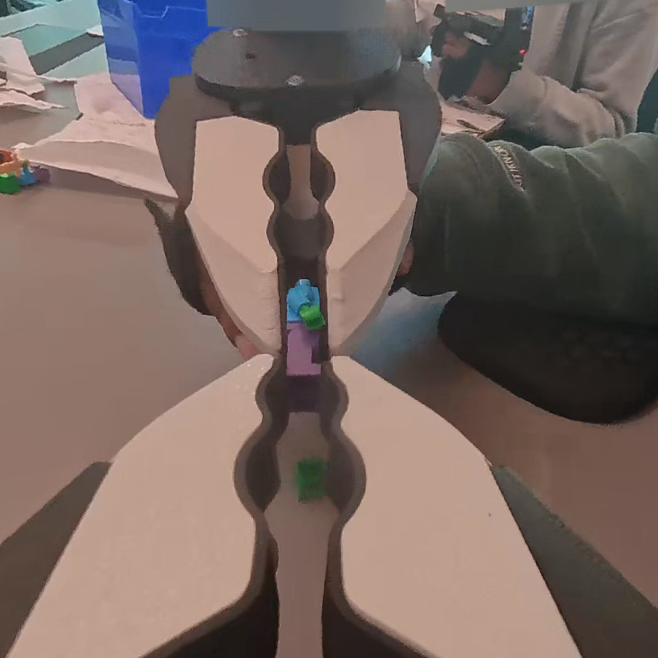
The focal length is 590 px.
Quick one: depth of the surface at (400, 555)? Report lengths in cm.
7.5 centimeters
I'd like the distance from the camera to the surface at (590, 289). Report lengths in cm.
36.1 centimeters
Verify: the surface at (173, 44) has smaller depth from the camera than the surface at (240, 548). Reply YES or NO.
NO
Is the surface at (363, 610) at less than 2.8 centimeters from the camera? Reply YES or NO.
NO
Give me the depth of the surface at (398, 352). Report lengths in cm.
34.1 centimeters
Give me the depth of the surface at (311, 436). Report lengths in cm.
27.0 centimeters
How much is the distance from the surface at (400, 555) to the surface at (398, 352)? Report lengths in cm.
26.8 centimeters
